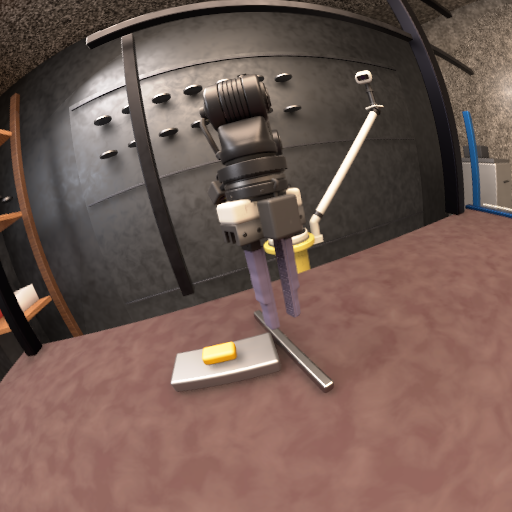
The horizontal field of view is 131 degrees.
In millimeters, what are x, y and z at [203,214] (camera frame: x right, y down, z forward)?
(-296, -234, 1225)

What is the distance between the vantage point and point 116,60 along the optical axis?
851 mm

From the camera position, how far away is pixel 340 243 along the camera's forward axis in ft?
4.849

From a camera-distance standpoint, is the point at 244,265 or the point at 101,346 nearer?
the point at 101,346

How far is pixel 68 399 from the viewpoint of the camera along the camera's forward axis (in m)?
0.249

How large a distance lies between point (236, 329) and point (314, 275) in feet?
0.776

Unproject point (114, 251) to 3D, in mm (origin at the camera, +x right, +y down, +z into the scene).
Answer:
(-846, -27, 1155)

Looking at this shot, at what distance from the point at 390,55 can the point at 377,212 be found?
159.0 cm

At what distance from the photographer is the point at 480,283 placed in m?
0.284

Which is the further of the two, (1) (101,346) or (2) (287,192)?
(1) (101,346)

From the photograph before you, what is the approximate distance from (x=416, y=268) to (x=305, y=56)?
4.876 ft

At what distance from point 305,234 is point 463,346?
559 millimetres

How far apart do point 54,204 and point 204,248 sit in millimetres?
1100

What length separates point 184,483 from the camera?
0.452 ft

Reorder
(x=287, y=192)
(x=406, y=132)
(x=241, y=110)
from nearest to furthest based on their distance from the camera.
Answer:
1. (x=241, y=110)
2. (x=287, y=192)
3. (x=406, y=132)

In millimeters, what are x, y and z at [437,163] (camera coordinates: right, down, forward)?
(1839, -937, 1603)

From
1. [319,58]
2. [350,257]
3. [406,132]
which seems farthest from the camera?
[406,132]

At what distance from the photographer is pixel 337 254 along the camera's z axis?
1496 millimetres

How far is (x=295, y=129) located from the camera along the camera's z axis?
3.928 feet

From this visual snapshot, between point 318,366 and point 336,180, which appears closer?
point 318,366

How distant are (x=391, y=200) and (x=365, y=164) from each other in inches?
14.88

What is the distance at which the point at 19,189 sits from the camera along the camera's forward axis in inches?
28.15

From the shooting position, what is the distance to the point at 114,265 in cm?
117.6
